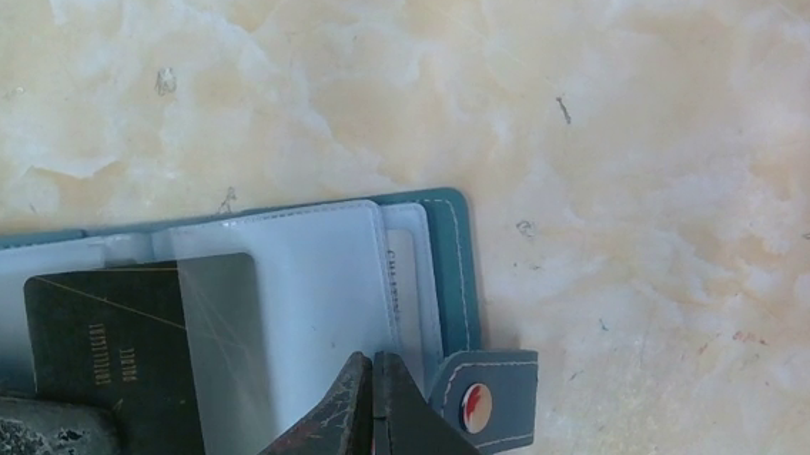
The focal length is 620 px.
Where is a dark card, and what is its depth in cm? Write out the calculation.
Location: (106, 314)
Edge pixels: (38, 387), (191, 366)
Apparent span = √((191 - 38)² + (387 - 366)²) = 154 px
Physical span ≈ 3.7 cm
Distance from the camera = focal length × physical span / apparent span = 620 × 3.7 / 154 = 14.9 cm
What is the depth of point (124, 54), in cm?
16.7
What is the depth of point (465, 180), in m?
0.158
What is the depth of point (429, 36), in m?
0.158
